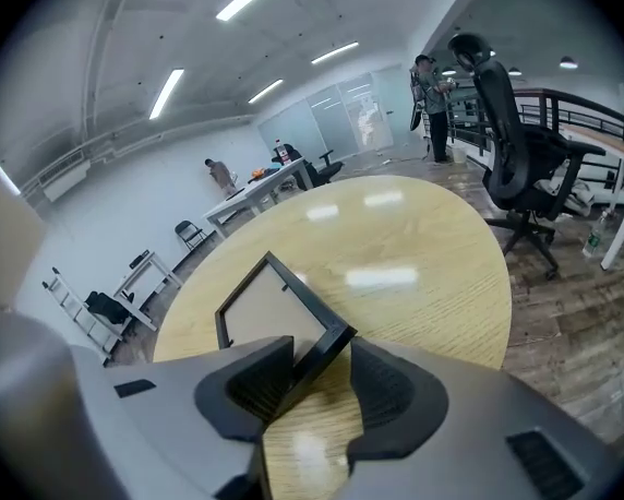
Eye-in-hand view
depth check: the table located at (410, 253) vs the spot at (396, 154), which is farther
The spot at (396, 154).

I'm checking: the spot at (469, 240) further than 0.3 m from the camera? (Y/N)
N.

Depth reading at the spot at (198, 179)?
3.8 m.

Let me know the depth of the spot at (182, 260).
3.5 m.

